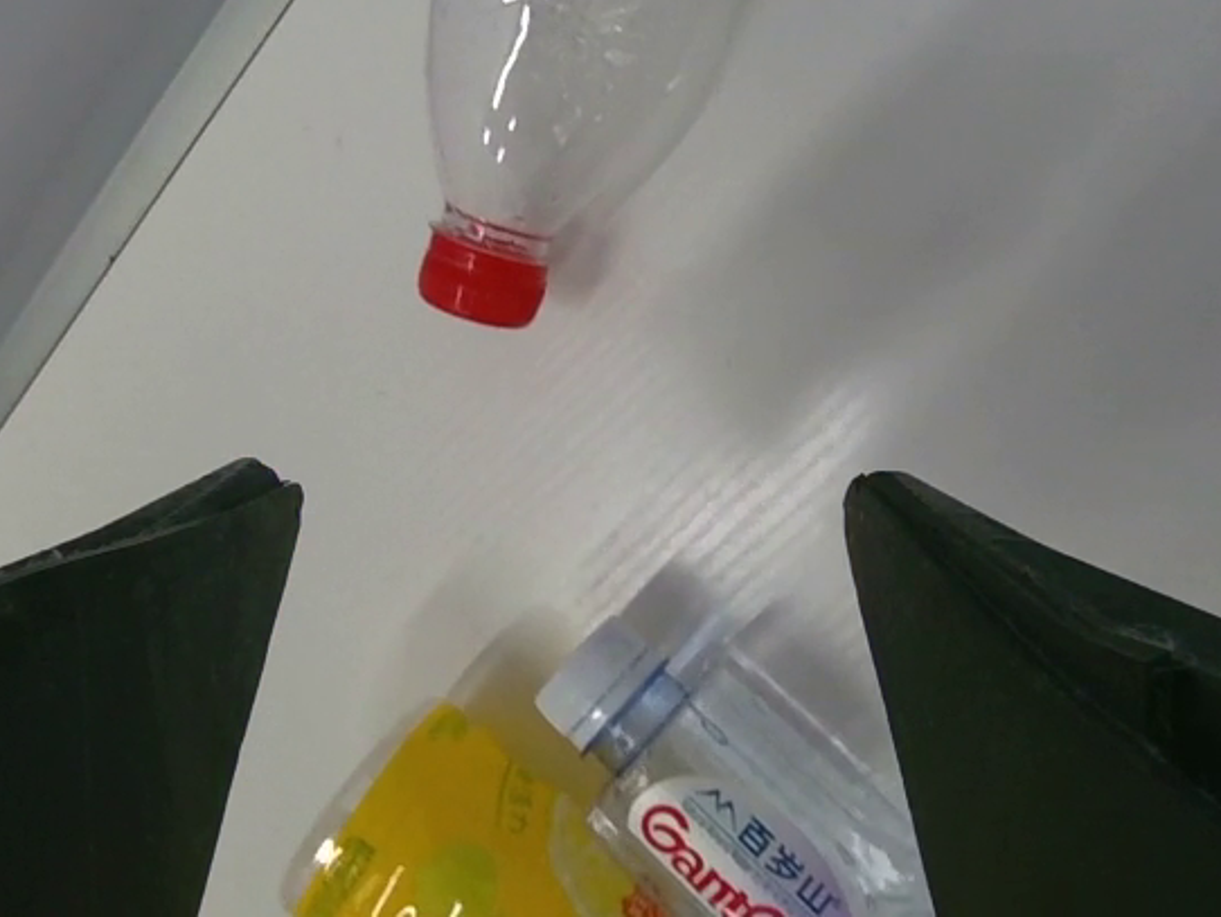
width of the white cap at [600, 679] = 2 centimeters
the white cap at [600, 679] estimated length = 3 centimeters
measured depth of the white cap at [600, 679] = 24 centimeters
